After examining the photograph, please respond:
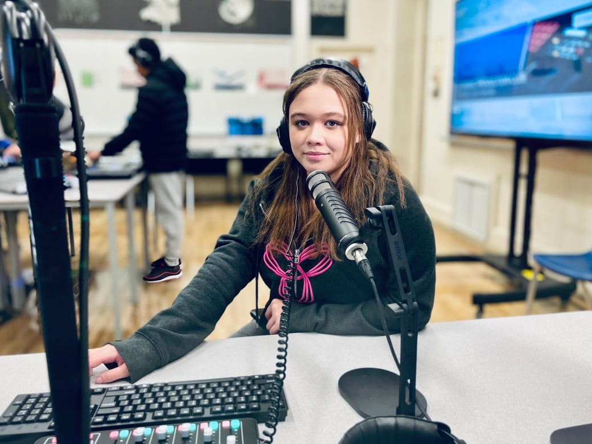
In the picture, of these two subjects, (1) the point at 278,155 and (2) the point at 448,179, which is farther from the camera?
(2) the point at 448,179

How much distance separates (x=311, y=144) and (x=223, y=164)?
5.04 m

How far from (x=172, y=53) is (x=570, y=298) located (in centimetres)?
466

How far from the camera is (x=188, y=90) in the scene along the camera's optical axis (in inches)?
220

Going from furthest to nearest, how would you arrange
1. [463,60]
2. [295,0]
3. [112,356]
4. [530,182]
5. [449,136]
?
1. [295,0]
2. [449,136]
3. [463,60]
4. [530,182]
5. [112,356]

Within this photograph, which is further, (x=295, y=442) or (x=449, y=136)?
(x=449, y=136)

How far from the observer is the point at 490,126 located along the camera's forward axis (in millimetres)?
3035

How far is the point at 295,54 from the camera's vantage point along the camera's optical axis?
18.4 feet

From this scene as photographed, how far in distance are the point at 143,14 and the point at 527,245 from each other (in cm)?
454

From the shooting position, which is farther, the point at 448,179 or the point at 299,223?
the point at 448,179

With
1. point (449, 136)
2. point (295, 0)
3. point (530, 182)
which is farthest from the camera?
point (295, 0)

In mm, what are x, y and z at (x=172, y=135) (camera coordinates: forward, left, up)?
(1590, 403, 284)

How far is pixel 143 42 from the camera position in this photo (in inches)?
43.5

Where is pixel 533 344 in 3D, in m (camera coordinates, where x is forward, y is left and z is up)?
(0.89, -0.43, -0.22)

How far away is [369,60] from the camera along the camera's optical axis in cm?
569

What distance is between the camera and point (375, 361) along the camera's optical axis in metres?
0.82

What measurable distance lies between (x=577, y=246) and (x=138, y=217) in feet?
8.31

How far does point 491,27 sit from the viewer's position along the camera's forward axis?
9.46 feet

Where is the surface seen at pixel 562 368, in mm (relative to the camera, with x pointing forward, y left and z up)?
(806, -442, -243)

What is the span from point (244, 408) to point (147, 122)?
1.39 meters

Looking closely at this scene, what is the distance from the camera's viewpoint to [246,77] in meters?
5.64

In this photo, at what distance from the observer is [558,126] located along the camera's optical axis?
2435 millimetres

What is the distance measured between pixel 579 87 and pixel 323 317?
6.61 ft
